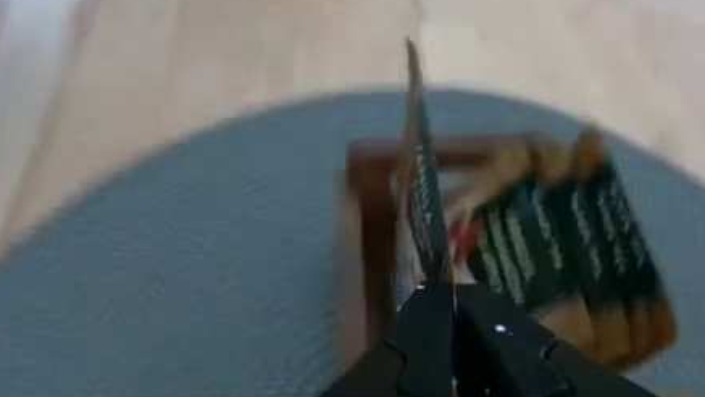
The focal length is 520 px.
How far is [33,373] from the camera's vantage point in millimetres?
197

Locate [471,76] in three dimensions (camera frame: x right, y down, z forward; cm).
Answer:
(6.6, -6.7, 28.5)

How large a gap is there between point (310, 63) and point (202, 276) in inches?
5.34

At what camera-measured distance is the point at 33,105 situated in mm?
278

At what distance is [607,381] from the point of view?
61 mm

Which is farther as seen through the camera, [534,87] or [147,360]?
[534,87]

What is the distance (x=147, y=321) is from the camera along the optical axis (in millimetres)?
207

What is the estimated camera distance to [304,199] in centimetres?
23.9

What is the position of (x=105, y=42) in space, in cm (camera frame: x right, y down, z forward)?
(-13.7, -8.7, 30.6)

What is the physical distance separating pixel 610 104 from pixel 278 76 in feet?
0.591

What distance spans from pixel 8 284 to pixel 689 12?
400 mm

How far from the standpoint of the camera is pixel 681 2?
1.069 ft

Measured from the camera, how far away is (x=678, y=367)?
0.616 ft

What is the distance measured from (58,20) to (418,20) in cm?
20.9

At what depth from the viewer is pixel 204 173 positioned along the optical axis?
0.249m

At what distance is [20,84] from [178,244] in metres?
0.139

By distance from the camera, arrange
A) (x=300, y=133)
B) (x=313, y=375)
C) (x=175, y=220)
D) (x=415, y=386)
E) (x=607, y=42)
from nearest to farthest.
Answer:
(x=415, y=386), (x=313, y=375), (x=175, y=220), (x=300, y=133), (x=607, y=42)

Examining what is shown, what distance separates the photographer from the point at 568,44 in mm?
301

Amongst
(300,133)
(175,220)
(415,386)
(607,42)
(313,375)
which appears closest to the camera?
(415,386)

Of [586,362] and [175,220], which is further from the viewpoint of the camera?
[175,220]

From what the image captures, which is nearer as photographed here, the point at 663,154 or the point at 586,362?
the point at 586,362

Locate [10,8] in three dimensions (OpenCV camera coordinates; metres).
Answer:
(-0.200, -0.111, 0.325)
